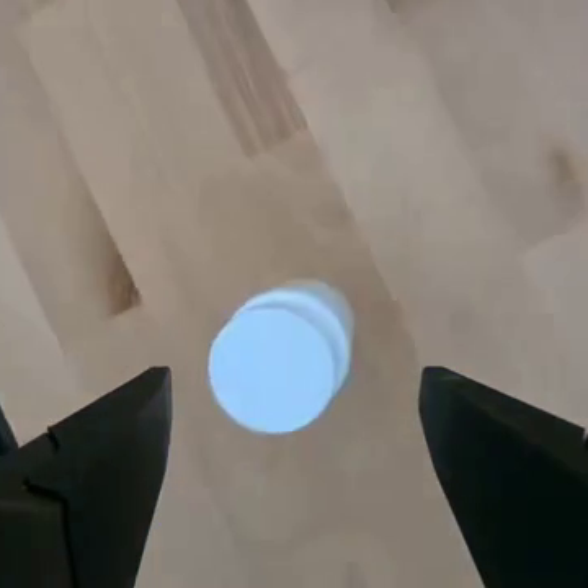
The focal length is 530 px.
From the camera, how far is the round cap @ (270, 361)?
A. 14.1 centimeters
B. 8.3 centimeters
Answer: A. 14.1 centimeters
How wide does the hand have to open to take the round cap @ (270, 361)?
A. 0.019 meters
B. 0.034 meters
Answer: B. 0.034 meters
